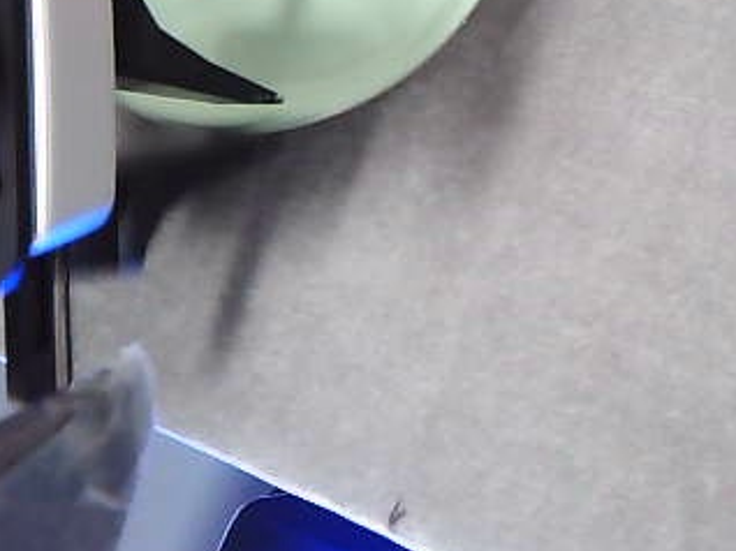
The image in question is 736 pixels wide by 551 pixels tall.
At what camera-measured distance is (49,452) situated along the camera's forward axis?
0.366ft

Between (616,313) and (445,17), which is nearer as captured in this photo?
(616,313)

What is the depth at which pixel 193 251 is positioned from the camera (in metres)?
0.399

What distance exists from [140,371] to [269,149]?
0.270m

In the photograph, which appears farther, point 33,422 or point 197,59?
point 197,59

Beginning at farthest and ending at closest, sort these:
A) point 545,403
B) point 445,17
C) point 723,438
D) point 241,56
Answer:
1. point 241,56
2. point 445,17
3. point 545,403
4. point 723,438

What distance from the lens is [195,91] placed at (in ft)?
1.087

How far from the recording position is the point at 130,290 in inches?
15.98

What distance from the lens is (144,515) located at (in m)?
1.147

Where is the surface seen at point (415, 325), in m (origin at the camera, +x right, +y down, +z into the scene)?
(0.016, 0.017, 0.360)

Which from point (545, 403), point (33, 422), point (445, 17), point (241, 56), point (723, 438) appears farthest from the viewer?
point (241, 56)

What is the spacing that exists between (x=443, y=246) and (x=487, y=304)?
0.086ft

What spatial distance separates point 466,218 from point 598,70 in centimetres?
6.9

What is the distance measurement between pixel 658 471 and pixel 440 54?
0.539ft

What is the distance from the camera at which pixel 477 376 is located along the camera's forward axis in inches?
13.68

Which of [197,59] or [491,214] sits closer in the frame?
[197,59]

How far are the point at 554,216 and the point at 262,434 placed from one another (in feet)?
0.411

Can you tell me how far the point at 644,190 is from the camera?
336 millimetres

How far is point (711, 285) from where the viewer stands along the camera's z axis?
0.322 meters

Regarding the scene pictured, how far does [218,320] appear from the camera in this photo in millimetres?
389

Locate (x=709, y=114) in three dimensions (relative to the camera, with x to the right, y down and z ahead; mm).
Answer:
(112, -53, 332)

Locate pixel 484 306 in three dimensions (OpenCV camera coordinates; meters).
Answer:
(0.039, 0.011, 0.351)

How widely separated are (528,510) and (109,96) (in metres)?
0.179
